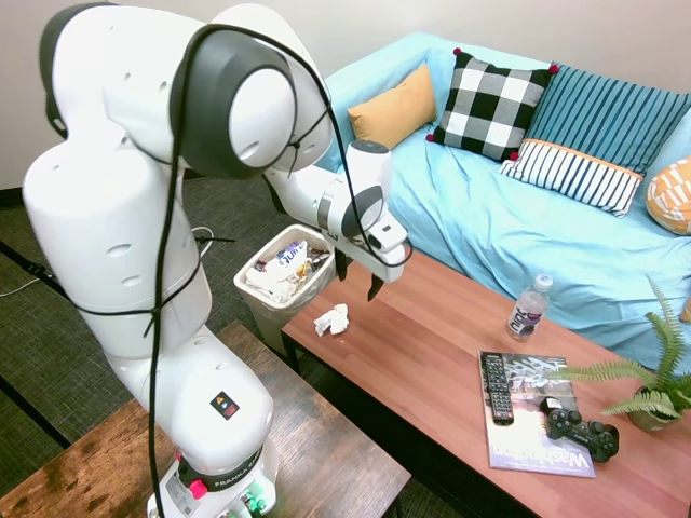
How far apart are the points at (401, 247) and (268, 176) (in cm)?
29.8
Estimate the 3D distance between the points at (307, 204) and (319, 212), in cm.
2.5
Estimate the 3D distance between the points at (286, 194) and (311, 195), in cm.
4.5
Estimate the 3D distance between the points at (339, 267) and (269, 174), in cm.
35.9
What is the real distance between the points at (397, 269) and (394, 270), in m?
0.010
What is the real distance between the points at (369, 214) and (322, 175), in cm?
10.4
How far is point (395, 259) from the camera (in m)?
0.806
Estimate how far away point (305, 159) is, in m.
0.501
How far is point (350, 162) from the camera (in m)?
0.706
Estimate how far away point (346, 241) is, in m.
0.875
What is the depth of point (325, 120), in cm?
47.7
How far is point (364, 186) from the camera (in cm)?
69.6
